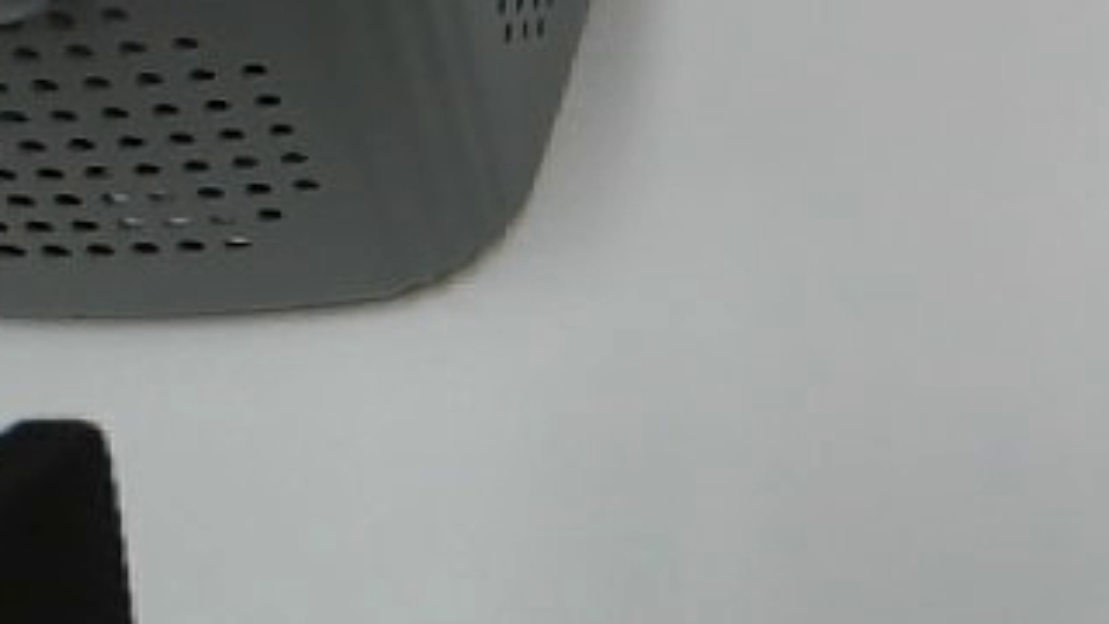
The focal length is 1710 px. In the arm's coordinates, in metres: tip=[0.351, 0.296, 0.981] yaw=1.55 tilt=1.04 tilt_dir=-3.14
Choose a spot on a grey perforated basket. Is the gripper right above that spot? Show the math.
Grey perforated basket: at (223, 26)
Where the gripper would land: below the image
Gap right in the image ≈ -0.116 m
Gap up in the image ≈ 0.168 m
Image right, in the arm's axes = (cos(yaw), sin(yaw)) = (cos(1.55), sin(1.55)) = (0.021, 1.000)
Image up, in the arm's axes = (-sin(yaw), cos(yaw)) = (-1.000, 0.021)
Move = gap right · image right + gap up · image up = -0.116 · (0.021, 1.000) + 0.168 · (-1.000, 0.021) = (-0.170, -0.112) m
Target = tip + move = (0.351, 0.296) + (-0.170, -0.112) = (0.181, 0.184) m
Length of the move = √((-0.170)² + (-0.112)²) = 0.204 m
Lined up (within 0.02 m)? 0.204 ≥ 0.02, so no
